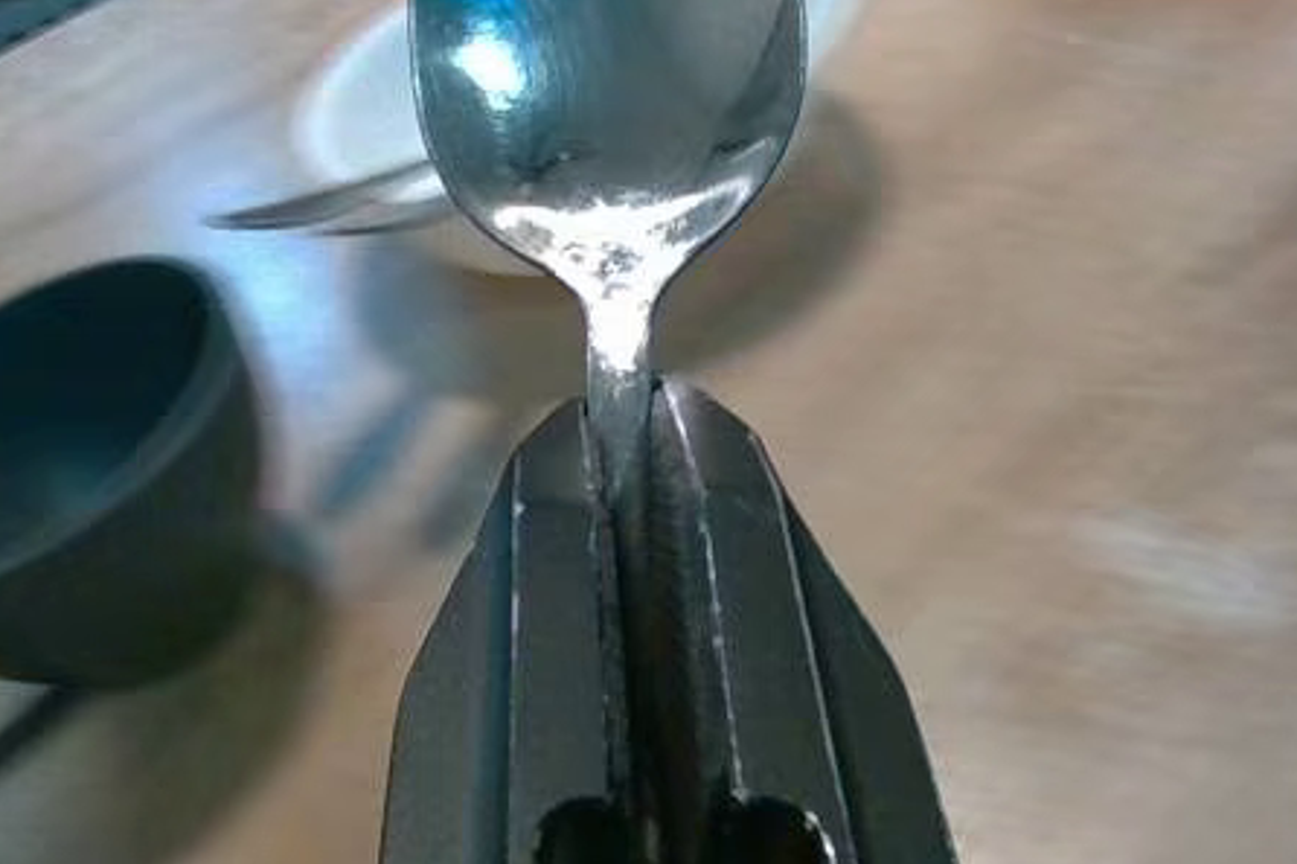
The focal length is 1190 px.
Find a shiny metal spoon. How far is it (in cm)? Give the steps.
Pixel: (609, 56)
Opposite edges: (416, 99), (800, 79)
Size in pixels = √((800 - 416)² + (99 - 79)²) = 385 px
Physical size ≈ 4.2 cm
Depth = focal length · physical size / size in pixels = 1190 · 4.2 / 385 = 13.0 cm
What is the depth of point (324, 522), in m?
0.265
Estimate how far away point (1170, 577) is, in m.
0.194
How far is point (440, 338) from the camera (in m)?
0.306
